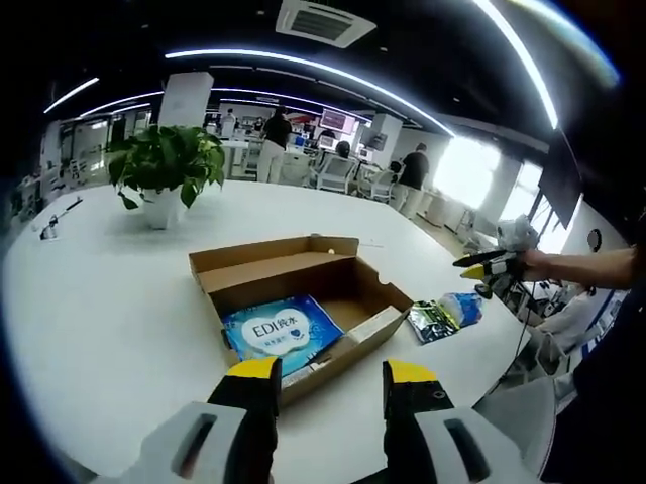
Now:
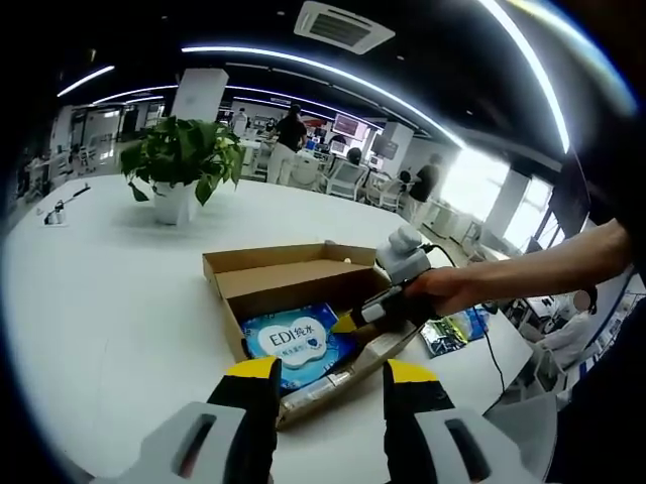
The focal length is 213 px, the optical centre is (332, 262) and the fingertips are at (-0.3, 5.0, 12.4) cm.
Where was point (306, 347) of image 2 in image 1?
[289, 338]
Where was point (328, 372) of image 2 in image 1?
[311, 361]
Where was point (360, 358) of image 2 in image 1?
[342, 346]
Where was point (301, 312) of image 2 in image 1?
[284, 303]
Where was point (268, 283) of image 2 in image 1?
[250, 277]
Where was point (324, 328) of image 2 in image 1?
[307, 318]
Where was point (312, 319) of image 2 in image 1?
[295, 310]
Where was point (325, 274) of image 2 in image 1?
[306, 265]
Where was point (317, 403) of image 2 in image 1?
[297, 392]
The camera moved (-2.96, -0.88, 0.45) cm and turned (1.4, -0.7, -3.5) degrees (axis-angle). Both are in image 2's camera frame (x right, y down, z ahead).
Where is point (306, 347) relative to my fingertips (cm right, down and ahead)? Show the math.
Match in image 1: (289, 338)
Lens distortion: too large to triangulate
Depth by eye ≈ 28.4 cm
Right of the camera ≈ -3.7 cm
Down from the camera ≈ 12.1 cm
From the fingertips = (right, down, depth) - fingertips = (-3.7, 12.1, 28.4) - (-0.3, 5.0, 12.4) = (-3.4, 7.1, 16.0) cm
Is that point where the fingertips would close? no
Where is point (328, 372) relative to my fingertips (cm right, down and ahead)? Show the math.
Match in image 1: (311, 361)
Lens distortion: too large to triangulate
Depth by eye ≈ 27.1 cm
Right of the camera ≈ -0.6 cm
Down from the camera ≈ 15.4 cm
From the fingertips = (right, down, depth) - fingertips = (-0.6, 15.4, 27.1) - (-0.3, 5.0, 12.4) = (-0.3, 10.4, 14.7) cm
Is that point where the fingertips would close? no
